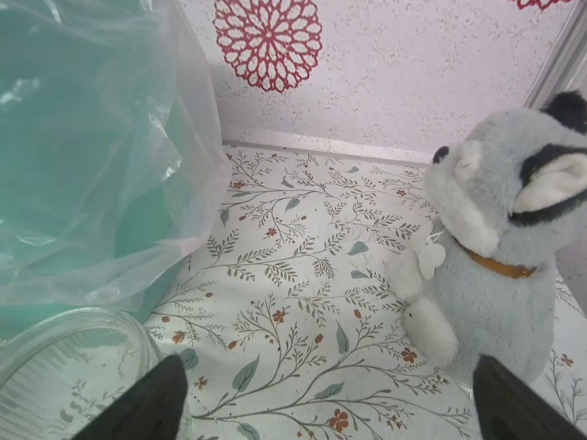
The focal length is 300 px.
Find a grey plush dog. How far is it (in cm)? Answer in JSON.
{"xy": [511, 184], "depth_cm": 19.3}
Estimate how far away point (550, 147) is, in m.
0.182
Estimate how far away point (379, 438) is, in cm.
25.0
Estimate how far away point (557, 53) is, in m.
0.484
